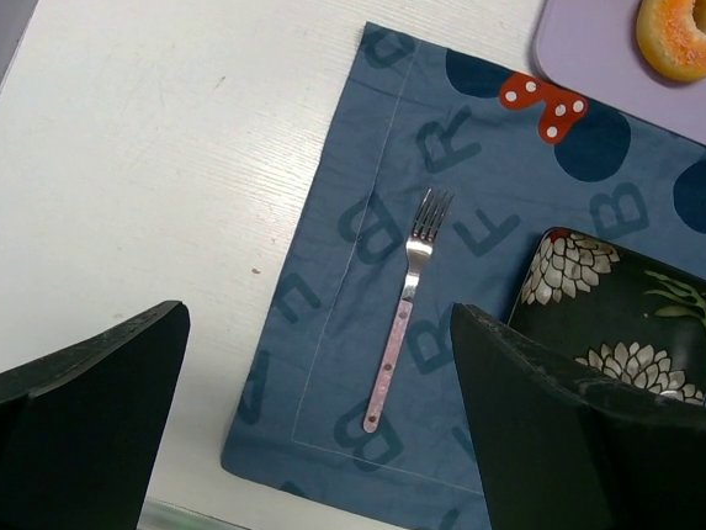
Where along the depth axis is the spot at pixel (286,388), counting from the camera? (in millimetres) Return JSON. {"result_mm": 407}
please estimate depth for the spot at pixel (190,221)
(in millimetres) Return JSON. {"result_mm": 404}
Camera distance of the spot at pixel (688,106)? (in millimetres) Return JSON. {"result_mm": 462}
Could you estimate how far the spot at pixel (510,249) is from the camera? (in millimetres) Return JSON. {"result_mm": 432}
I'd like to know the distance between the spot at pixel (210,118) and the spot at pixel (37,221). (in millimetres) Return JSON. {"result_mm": 167}
